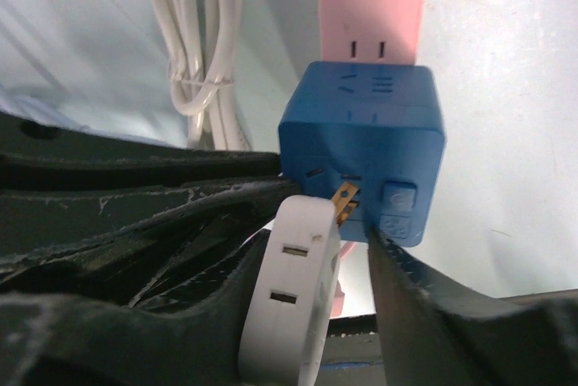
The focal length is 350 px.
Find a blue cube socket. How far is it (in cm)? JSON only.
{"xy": [363, 137], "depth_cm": 12.1}
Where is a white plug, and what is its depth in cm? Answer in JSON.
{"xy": [289, 311], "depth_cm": 9.5}
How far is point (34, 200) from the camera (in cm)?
8.2
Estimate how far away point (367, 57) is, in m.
0.160
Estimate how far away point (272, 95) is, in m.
0.210
